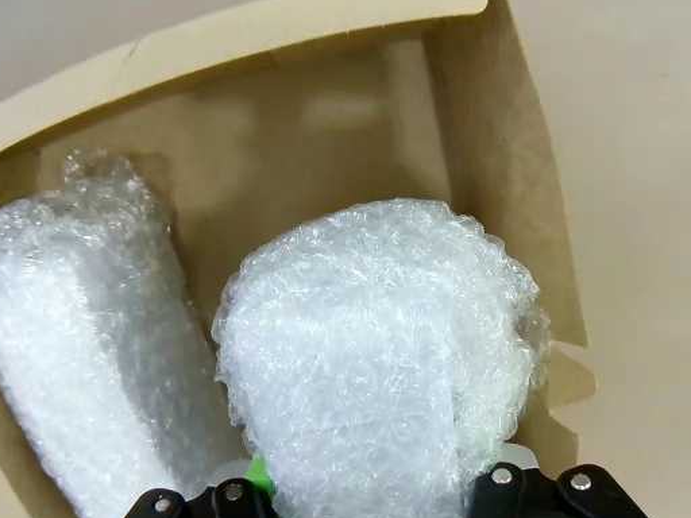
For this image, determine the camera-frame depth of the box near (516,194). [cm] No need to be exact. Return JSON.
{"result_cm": 13}
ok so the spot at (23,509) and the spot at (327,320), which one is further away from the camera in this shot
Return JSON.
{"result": "spot at (23,509)"}
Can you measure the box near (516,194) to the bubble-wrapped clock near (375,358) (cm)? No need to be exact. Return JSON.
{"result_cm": 7}
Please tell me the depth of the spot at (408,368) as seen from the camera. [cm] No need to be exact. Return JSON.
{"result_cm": 10}
